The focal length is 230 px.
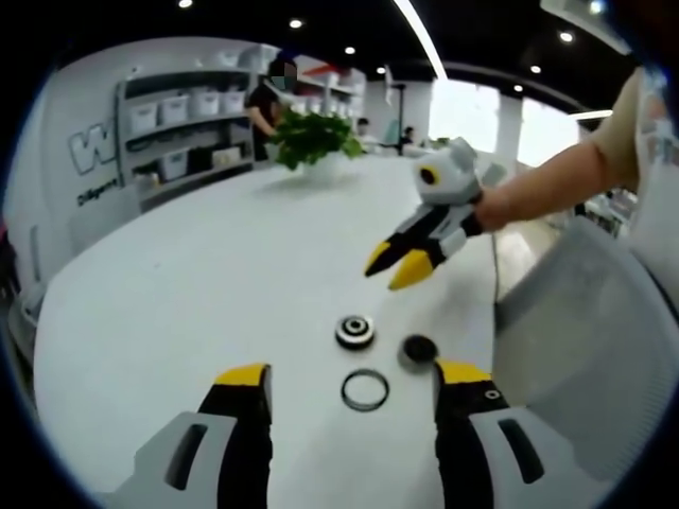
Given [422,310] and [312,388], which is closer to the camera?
[312,388]

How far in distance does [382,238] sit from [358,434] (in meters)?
0.362

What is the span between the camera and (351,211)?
573 mm

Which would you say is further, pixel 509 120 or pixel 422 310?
pixel 509 120

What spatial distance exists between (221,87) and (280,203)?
2460 mm

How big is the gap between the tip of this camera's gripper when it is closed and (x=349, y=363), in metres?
0.112

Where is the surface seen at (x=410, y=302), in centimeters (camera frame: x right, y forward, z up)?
(8.6, 29.5, -5.7)

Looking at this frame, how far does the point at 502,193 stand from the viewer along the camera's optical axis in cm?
23.9

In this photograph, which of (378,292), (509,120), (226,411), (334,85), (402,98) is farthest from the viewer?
(509,120)

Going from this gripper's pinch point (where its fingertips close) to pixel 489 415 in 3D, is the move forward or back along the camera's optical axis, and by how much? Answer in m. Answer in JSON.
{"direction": "back", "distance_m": 0.062}

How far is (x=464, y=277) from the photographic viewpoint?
34.1 cm

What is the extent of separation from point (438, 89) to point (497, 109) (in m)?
1.356

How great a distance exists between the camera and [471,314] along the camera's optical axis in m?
0.271

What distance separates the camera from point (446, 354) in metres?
0.221

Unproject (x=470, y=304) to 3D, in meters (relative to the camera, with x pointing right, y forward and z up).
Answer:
(0.178, 0.286, -0.064)

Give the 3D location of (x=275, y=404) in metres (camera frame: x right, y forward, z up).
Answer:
(-0.067, 0.173, -0.135)

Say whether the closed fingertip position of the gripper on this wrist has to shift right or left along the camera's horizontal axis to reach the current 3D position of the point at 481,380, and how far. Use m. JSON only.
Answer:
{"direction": "right", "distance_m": 0.057}

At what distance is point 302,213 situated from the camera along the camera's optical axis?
0.564 m

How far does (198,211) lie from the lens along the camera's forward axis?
2.028 feet

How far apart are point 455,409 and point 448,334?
20.4cm

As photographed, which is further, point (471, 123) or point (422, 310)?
point (471, 123)

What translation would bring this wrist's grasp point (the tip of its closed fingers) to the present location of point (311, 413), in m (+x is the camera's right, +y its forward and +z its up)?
(-0.036, 0.053, -0.080)

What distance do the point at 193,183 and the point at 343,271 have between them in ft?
8.431

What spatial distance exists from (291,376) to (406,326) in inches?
5.77

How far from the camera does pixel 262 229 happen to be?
486mm

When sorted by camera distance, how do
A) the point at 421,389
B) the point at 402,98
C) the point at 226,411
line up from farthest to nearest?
the point at 402,98
the point at 421,389
the point at 226,411

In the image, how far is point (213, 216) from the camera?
1.858ft
